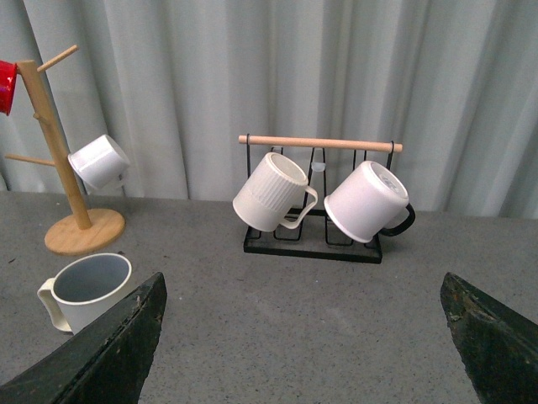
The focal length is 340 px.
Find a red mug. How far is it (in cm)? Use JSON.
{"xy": [8, 69], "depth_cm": 42.8}
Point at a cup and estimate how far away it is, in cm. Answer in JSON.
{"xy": [277, 183], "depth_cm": 46.9}
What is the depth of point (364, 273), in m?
0.52
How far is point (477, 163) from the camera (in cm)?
65.6
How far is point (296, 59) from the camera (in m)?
0.56
